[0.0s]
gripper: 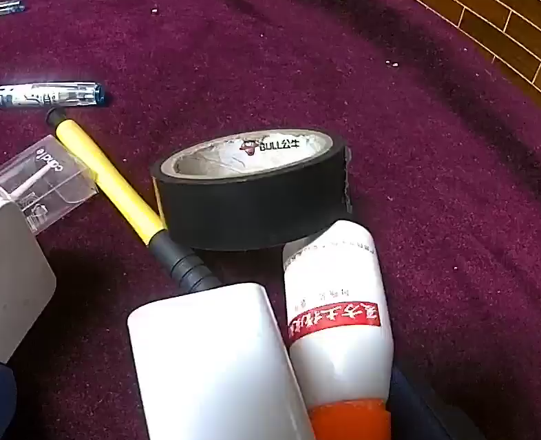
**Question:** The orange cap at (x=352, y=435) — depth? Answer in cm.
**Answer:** around 8.3 centimetres

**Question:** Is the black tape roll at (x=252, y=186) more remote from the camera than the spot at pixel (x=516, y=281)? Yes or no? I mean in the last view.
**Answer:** no

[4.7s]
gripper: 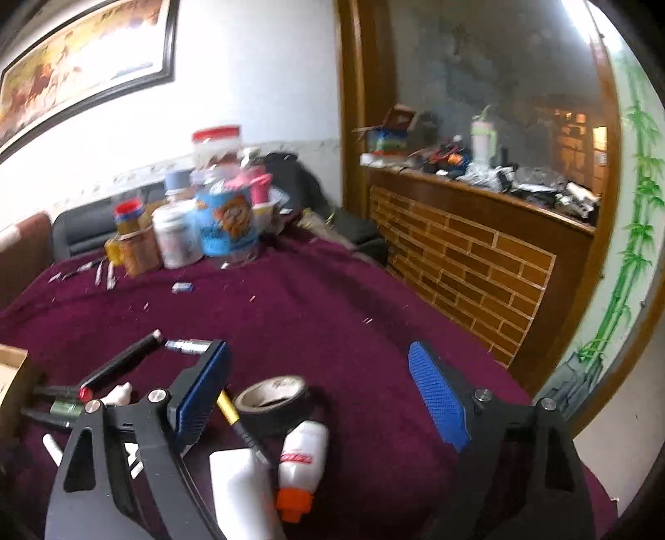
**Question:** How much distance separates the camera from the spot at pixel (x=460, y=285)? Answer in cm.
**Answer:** around 79.4 centimetres

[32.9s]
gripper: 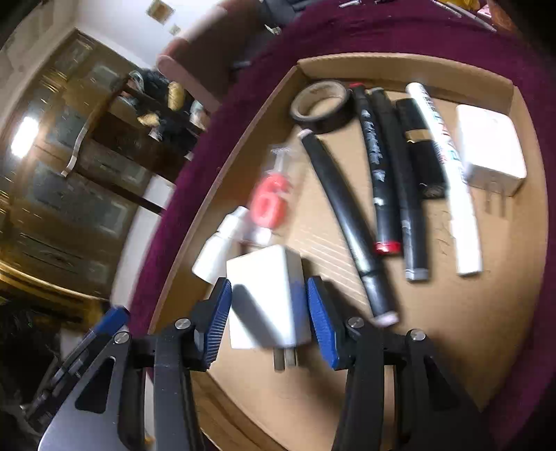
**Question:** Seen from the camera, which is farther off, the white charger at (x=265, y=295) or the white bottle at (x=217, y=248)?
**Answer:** the white bottle

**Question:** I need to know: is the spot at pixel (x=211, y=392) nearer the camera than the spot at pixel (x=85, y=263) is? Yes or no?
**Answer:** yes

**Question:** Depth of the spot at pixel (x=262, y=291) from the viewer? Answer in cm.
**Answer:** around 11.1 centimetres

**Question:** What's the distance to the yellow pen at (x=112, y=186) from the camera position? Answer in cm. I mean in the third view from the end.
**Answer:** around 13.5 centimetres

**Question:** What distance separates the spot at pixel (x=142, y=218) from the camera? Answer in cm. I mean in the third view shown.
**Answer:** around 228.2 centimetres

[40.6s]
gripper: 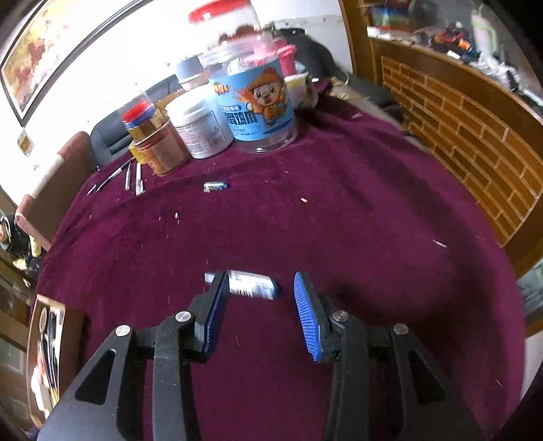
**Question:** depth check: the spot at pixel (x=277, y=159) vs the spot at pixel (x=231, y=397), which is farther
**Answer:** the spot at pixel (x=277, y=159)

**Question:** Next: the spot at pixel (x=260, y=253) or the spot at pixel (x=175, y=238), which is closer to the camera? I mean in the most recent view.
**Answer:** the spot at pixel (x=260, y=253)

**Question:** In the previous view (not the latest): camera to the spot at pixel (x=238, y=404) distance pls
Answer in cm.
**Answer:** around 11.6 centimetres

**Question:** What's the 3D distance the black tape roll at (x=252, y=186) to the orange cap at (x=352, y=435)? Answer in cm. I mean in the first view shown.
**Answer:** around 6.2 centimetres

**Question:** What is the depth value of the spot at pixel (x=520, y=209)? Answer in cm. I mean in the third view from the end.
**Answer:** around 52.4 centimetres

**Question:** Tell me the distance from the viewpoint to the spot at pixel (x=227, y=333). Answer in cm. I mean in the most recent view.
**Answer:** around 15.5 centimetres

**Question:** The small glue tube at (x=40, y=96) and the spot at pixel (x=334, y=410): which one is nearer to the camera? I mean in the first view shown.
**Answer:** the spot at pixel (x=334, y=410)

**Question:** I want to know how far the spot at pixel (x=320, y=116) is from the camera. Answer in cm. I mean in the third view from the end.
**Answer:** around 155.6 centimetres

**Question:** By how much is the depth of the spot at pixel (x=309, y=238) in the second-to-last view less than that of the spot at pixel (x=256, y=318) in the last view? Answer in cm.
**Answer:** 2.5 centimetres

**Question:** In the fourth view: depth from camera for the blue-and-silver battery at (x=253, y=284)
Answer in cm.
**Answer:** around 17.0 centimetres

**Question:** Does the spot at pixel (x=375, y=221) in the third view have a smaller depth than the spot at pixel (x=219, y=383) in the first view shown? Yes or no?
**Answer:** no

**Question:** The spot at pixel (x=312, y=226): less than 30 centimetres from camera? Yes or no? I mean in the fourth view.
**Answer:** yes

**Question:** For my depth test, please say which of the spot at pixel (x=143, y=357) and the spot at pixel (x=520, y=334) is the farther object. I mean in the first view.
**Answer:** the spot at pixel (x=520, y=334)

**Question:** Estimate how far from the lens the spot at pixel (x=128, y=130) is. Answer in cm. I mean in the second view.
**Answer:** around 111.7 centimetres

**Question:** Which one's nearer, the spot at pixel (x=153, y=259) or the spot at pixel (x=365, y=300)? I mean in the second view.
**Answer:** the spot at pixel (x=365, y=300)

